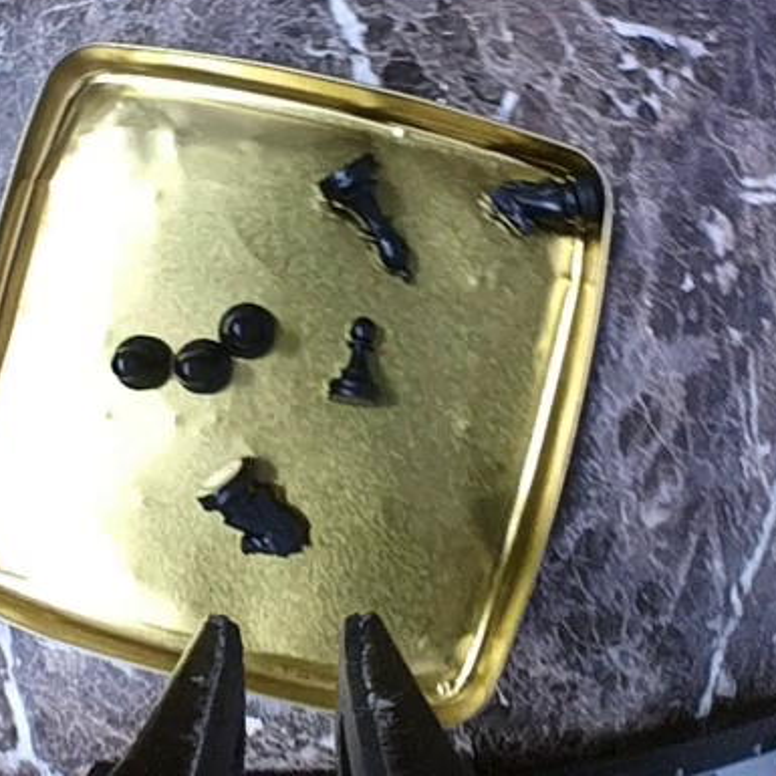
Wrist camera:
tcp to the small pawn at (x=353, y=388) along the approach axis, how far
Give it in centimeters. To be level with the small pawn at (x=353, y=388), the gripper must still advance 9.9 cm.
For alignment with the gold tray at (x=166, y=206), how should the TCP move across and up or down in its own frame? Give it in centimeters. The sideways and vertical offset from the gripper's axis to the gold tray at (x=166, y=206) is 3.7 cm left and 2.3 cm up.
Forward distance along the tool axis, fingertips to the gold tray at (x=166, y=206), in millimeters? The forward offset of the gold tray at (x=166, y=206) from the gripper's fingertips along the gripper's axis is 131 mm.
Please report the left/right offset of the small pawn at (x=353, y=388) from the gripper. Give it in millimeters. Relative to the jaws, the side-to-side position of the small pawn at (x=353, y=388) is 18 mm right.
